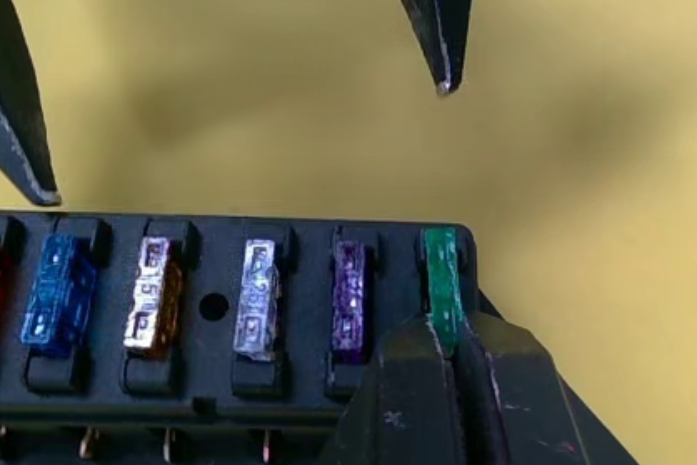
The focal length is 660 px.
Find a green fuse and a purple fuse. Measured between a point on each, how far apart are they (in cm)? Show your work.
Green fuse: pixel (439, 239), depth ≈ 11.2 cm
Purple fuse: pixel (349, 254), depth ≈ 11.4 cm
Gap in the image plane ≈ 1.6 cm
Depth gap = 11.4 − 11.2 = 0.2 cm
Straight-line distance = √(gap in the image plane² + depth gap²) = √(1.6² + 0.2²) = 1.6 cm
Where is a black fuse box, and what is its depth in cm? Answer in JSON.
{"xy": [200, 409], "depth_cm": 10.8}
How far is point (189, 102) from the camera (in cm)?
15.4
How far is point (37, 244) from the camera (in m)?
0.12
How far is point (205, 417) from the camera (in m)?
0.11
